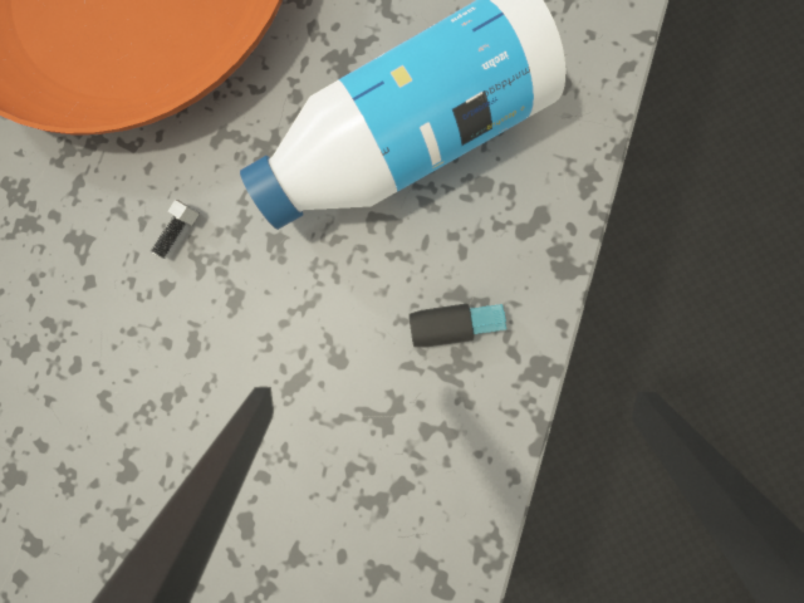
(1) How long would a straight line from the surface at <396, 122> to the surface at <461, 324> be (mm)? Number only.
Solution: 90
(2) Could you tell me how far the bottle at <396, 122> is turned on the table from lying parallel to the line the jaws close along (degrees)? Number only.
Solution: 29
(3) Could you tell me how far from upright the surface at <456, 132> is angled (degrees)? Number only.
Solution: 28
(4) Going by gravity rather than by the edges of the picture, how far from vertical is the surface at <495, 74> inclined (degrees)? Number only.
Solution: 56
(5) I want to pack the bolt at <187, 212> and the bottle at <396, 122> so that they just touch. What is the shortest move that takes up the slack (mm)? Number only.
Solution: 37
